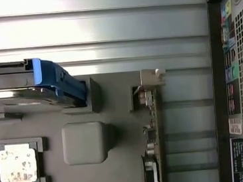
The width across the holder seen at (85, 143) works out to 29 mm.
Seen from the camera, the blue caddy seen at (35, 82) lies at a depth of 159 mm.
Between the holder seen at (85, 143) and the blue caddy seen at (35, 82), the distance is 50 mm.
